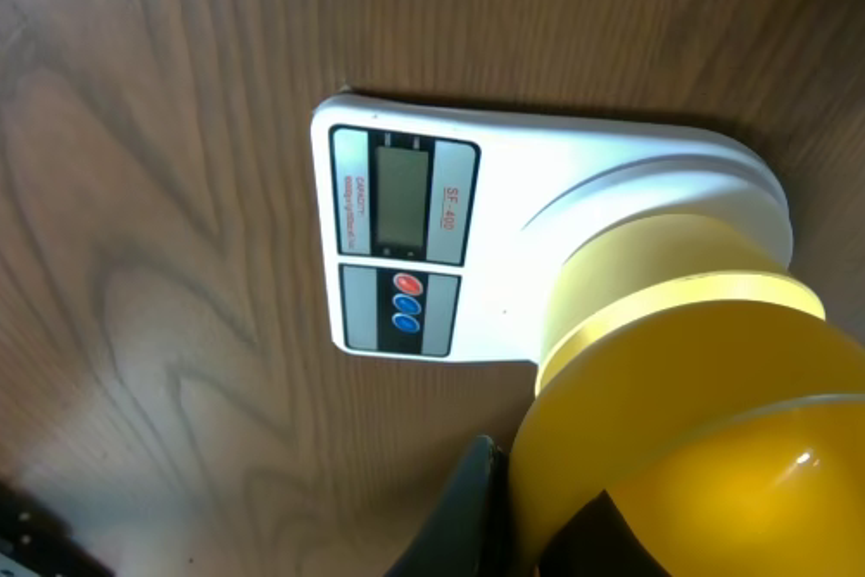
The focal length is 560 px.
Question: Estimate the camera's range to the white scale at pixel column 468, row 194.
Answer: 8.8 inches

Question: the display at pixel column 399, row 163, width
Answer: 0.8 inches

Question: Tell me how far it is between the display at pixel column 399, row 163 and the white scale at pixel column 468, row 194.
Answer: 1.2 inches

